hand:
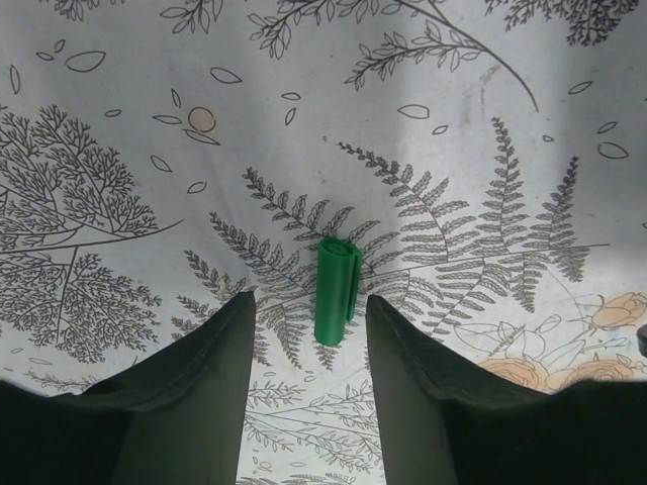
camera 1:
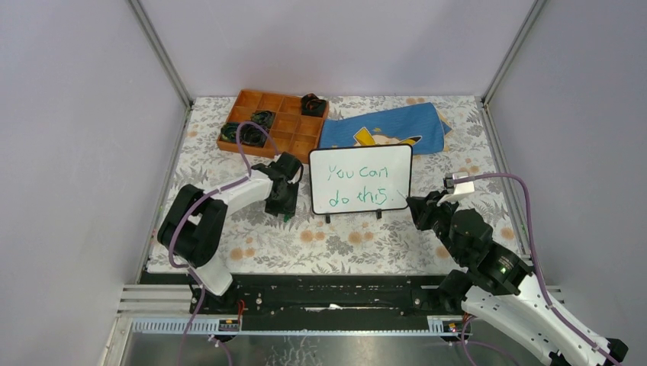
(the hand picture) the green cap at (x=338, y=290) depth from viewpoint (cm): 14.5
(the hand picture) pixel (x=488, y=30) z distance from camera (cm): 10.8
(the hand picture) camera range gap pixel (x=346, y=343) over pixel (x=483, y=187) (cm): 3.8
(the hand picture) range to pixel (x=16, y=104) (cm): 11.8
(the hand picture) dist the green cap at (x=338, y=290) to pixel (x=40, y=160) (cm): 9.9
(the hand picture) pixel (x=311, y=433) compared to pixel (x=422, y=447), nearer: pixel (x=422, y=447)
